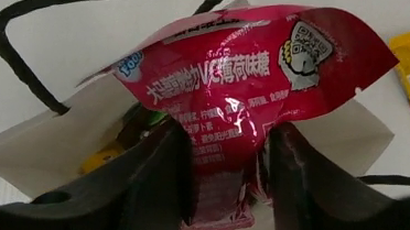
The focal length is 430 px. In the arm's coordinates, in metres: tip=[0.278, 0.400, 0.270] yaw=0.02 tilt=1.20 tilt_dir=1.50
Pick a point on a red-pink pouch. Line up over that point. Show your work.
Red-pink pouch: at (242, 78)
Going straight down, the gripper lands at: (230, 121)
Error right in the picture: about -0.001 m
Error up in the picture: about 0.008 m
Picture right, in the arm's axes = (cos(yaw), sin(yaw)) = (cos(0.02), sin(0.02)) = (1.000, 0.020)
Picture up, in the arm's axes = (-sin(yaw), cos(yaw)) = (-0.020, 1.000)
Move = error right * picture right + error up * picture up = -0.001 * (1.000, 0.020) + 0.008 * (-0.020, 1.000) = (-0.001, 0.008) m
Target = tip + move = (0.278, 0.400) + (-0.001, 0.008) = (0.277, 0.408) m
Distance to move = sqrt((-0.001)^2 + 0.008^2) = 0.008 m
Already lined up (within 0.02 m)? 0.008 < 0.02, so yes
